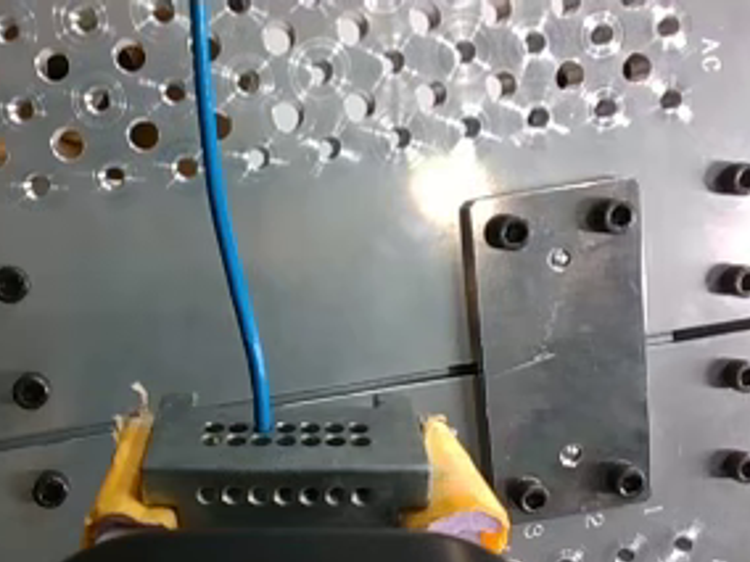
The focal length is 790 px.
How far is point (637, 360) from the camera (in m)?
0.239
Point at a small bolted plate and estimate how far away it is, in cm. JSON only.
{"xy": [558, 328], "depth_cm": 23.5}
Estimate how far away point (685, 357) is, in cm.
24.7
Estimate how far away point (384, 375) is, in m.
0.237
